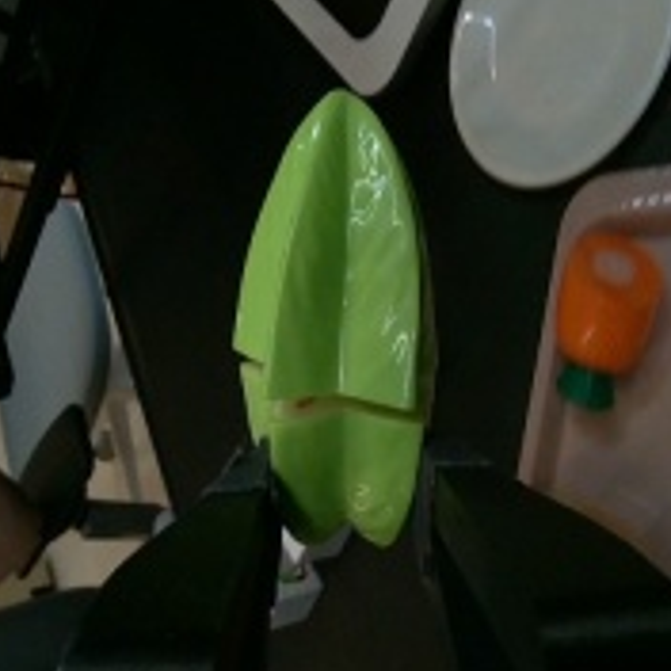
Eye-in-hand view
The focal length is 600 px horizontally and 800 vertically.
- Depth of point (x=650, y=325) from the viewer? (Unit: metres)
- 0.218m
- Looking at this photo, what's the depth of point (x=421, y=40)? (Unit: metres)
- 0.296m
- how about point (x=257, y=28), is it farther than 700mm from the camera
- no
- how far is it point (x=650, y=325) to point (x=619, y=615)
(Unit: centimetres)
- 16.7cm
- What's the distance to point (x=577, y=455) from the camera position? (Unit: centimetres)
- 24.5cm
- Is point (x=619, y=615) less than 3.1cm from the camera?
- no
